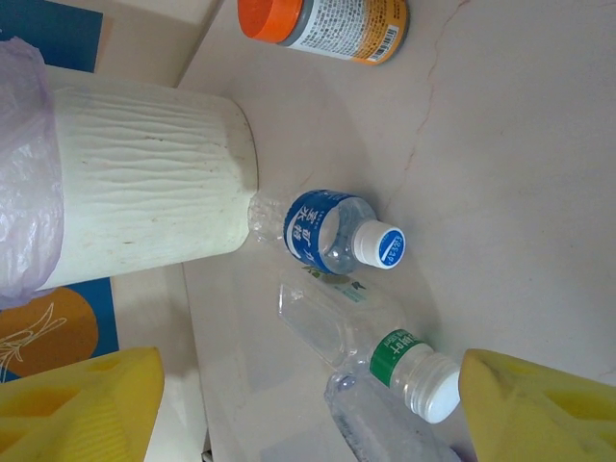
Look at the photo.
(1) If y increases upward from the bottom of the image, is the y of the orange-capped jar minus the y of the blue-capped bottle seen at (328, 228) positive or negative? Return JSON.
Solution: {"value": "positive"}
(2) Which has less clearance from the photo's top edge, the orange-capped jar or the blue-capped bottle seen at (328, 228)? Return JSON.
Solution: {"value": "the orange-capped jar"}
